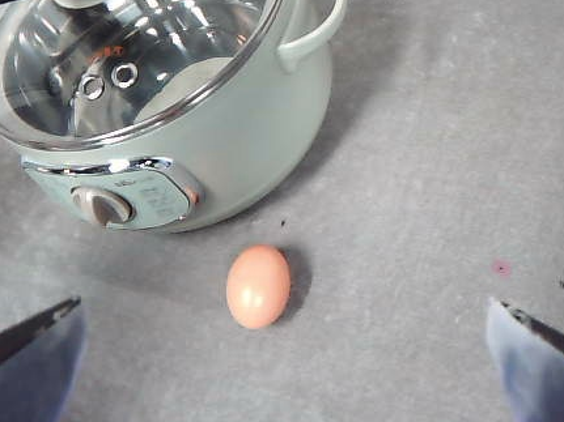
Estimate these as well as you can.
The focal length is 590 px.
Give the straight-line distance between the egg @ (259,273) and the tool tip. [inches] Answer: That's about 10.2 inches.
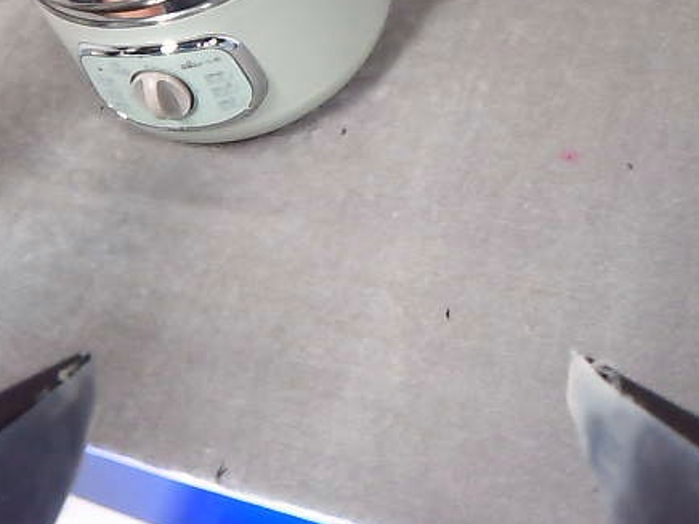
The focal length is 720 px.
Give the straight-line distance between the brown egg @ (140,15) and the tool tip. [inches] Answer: That's about 13.9 inches.
